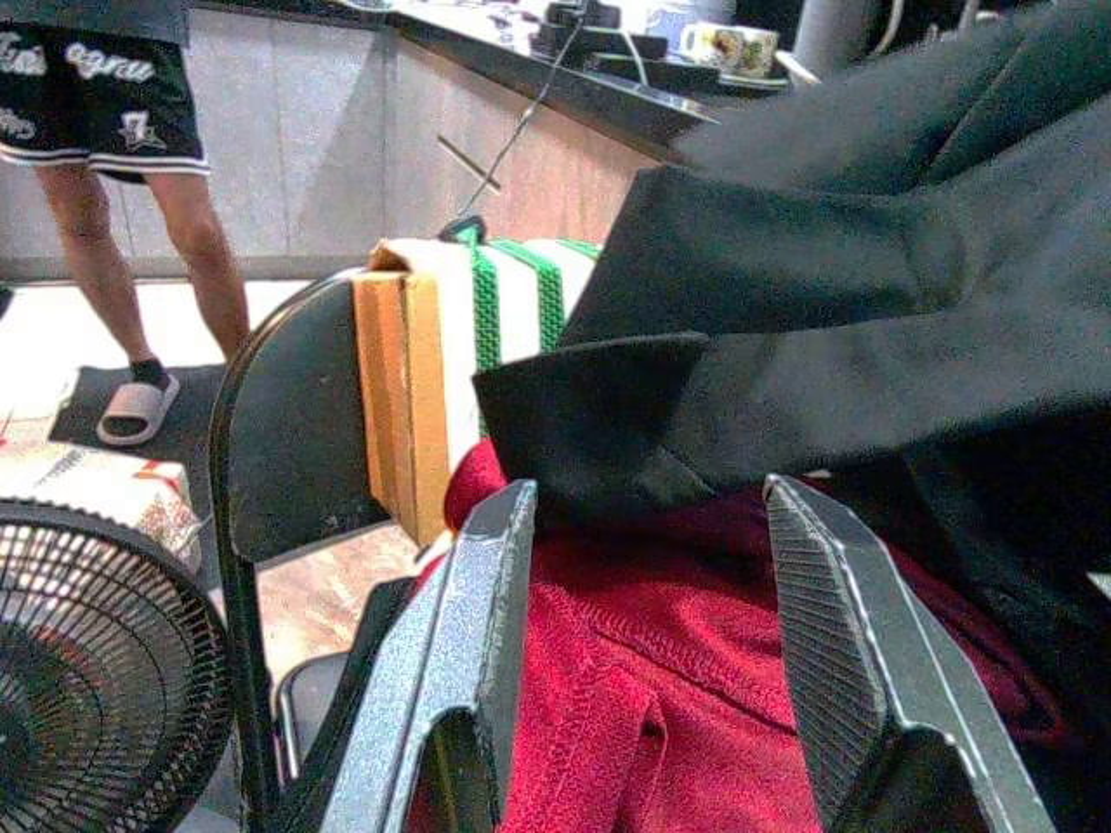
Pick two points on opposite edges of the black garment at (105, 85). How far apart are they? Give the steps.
True size ≈ 20.3 cm
Edges: (96, 168), (111, 37)
Apparent size = sqrt((111 - 96)^2 + (168 - 37)^2) = 132 px
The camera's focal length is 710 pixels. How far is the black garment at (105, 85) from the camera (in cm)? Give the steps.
Depth = focal length * true size / apparent size = 710 * 20.3 / 132 = 109.2 cm
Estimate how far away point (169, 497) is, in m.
0.977
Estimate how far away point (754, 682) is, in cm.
16.6
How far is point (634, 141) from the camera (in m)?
0.868
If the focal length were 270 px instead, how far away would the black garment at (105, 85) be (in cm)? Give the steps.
Depth = focal length * true size / apparent size = 270 * 20.3 / 132 = 41.5 cm
